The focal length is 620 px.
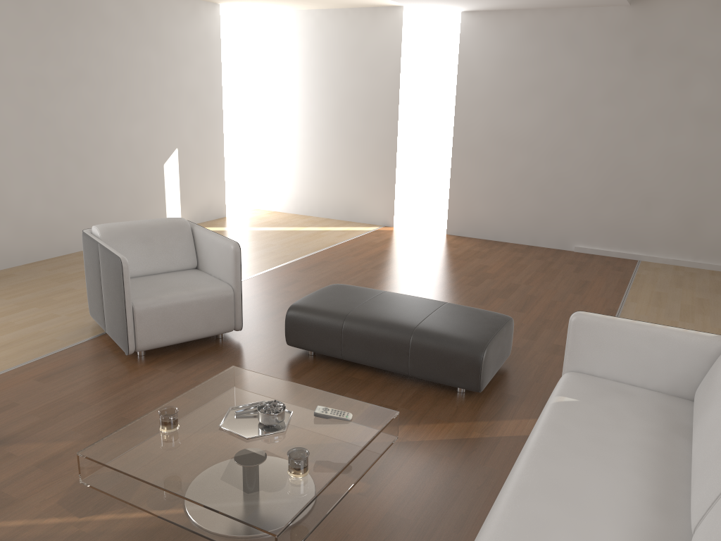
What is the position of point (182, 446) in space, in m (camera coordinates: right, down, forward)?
(-0.68, 0.67, 2.37)

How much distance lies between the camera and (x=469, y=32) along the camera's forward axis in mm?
6894

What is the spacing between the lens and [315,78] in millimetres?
7920

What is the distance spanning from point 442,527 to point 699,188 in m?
5.18

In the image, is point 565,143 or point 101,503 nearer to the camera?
point 101,503

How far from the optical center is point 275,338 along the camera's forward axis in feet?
13.8

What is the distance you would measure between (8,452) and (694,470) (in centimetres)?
280

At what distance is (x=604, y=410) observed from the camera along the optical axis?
101 inches

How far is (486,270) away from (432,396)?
2.77 meters

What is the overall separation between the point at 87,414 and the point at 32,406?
1.05ft

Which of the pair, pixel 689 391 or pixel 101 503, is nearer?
pixel 101 503

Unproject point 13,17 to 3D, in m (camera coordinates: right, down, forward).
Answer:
(-2.96, -2.15, 5.32)

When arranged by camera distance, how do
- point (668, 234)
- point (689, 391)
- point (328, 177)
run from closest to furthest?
point (689, 391) < point (668, 234) < point (328, 177)

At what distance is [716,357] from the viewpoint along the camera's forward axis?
265 centimetres

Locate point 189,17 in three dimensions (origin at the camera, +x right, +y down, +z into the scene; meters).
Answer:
(-1.94, -2.87, 7.10)

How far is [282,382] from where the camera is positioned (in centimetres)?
291

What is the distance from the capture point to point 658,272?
6151mm

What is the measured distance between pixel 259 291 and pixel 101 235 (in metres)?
1.43

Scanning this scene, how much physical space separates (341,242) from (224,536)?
16.6 ft

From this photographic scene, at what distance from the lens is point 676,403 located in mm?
2681

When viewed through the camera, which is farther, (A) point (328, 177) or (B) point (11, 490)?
(A) point (328, 177)

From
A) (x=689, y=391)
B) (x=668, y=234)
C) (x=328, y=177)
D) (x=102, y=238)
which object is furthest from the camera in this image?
(x=328, y=177)

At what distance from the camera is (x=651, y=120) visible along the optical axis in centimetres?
625
